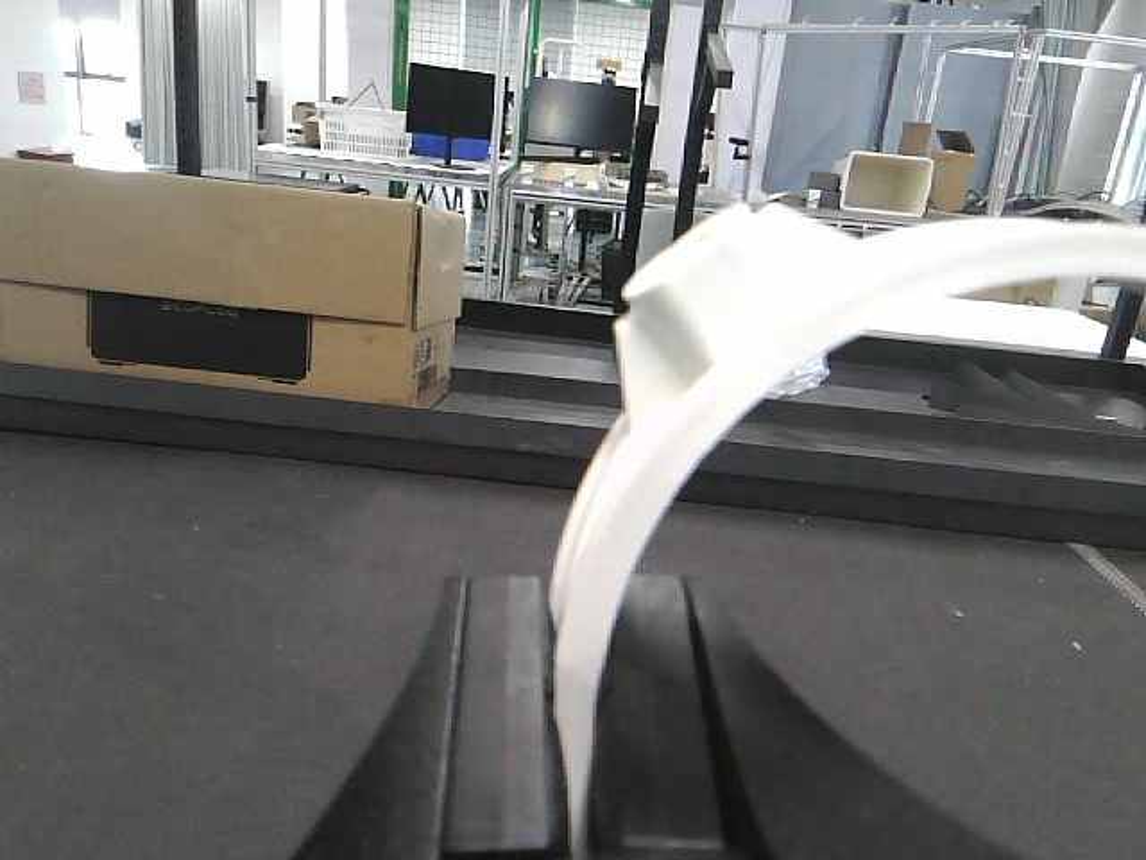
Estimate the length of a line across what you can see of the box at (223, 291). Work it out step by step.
Actual size ≈ 21.4 cm
Edges: (214, 382), (235, 183)
Size in pixels = √((235 − 214)² + (382 − 183)²) = 200 px
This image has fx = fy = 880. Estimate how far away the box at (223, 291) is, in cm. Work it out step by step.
Distance = focal length × actual size ÷ size in pixels = 880 × 21.4 ÷ 200 = 94.2 cm
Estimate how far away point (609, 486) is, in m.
0.089
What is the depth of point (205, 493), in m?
0.876
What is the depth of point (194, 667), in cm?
62.7
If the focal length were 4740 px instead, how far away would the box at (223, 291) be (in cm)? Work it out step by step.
Distance = focal length × actual size ÷ size in pixels = 4740 × 21.4 ÷ 200 = 507.2 cm
